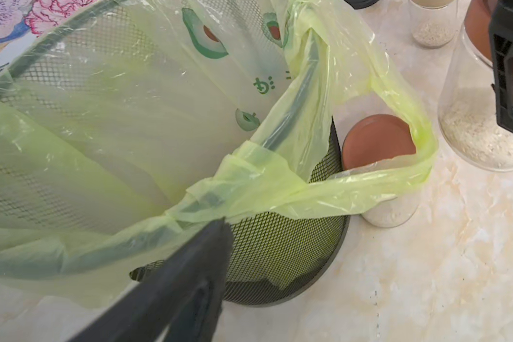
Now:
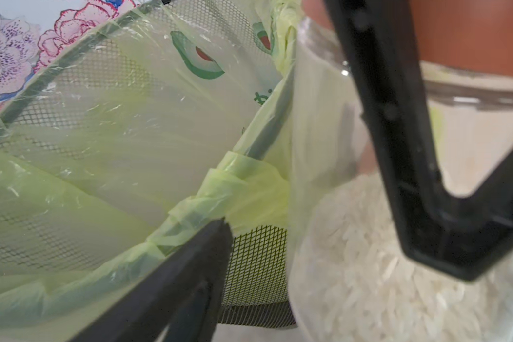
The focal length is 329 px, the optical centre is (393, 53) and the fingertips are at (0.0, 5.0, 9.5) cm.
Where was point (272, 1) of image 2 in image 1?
out of view
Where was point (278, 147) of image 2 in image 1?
[289, 141]
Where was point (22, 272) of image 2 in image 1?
[26, 226]
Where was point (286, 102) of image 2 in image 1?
[301, 101]
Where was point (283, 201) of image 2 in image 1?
[288, 191]
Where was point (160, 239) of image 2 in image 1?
[179, 214]
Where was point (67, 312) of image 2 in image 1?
[86, 270]
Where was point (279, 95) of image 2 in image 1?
[296, 93]
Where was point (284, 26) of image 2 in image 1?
[302, 25]
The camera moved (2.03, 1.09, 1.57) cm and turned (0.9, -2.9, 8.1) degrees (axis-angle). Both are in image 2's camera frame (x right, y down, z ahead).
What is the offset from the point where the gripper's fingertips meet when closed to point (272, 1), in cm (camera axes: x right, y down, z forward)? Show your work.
Match in image 1: out of view, so can't triangulate
Estimated depth ~ 25.3 cm
Right of the camera ~ -9.3 cm
Down from the camera ~ -3.7 cm
Offset = (right, down, depth) - fingertips = (-9.3, -3.7, 25.3) - (0.0, 5.0, 9.5) = (-9.3, -8.7, 15.8) cm
If I closed now, would that point be between the fingertips? no
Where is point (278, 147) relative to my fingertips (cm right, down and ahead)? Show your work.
Match in image 1: (289, 141)
Lens distortion: small
With the camera's turn undone = (289, 141) rotated by (-0.9, 2.9, -8.1) degrees = (320, 158)
Parallax in x = 320 - 278 = 42 px
Pixels from centre = 320 - 393 = -73 px
Depth = (focal length * move right - pixels from centre * move ahead) / parallax = (329 * 2.03 - (-73) * 1.57) / 42 = (667.87 - (-114.61)) / 42 = 782.48 / 42 = 18.6 cm
Right of the camera ~ -6.5 cm
Down from the camera ~ 5.0 cm
Offset = (right, down, depth) - fingertips = (-6.5, 5.0, 18.6) - (0.0, 5.0, 9.5) = (-6.5, 0.0, 9.1) cm
If I closed now, would that point be between the fingertips? no
